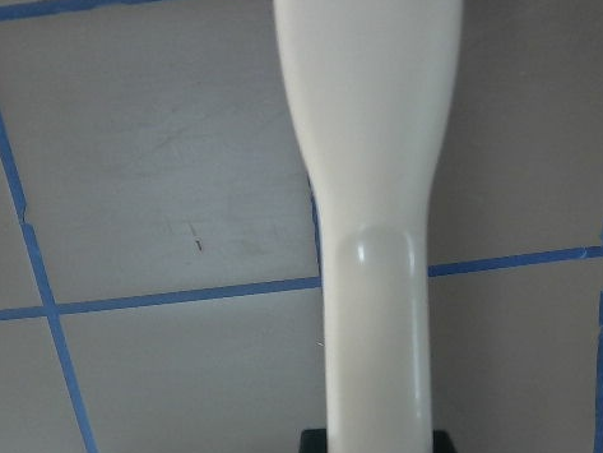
<question>Tell me the distance from the viewpoint to pixel <397, 155>. (in cm) A rough figure will do.</question>
<answer>Maybe 12 cm.</answer>
<question>I want the one farther from the camera, pixel <409, 197> or pixel <60, 144>.</question>
<answer>The farther one is pixel <60, 144>.</answer>
<question>Do you think pixel <576, 438> or pixel <77, 42> is closer to the camera?</question>
<answer>Pixel <77, 42> sits closer.</answer>
<question>In this photo, does pixel <547, 347> lie less than 30 cm from the point the shot was taken from?</question>
<answer>No.</answer>
<question>what depth is pixel <174, 47> at
(in cm) A rough figure will do.</question>
<answer>45 cm.</answer>
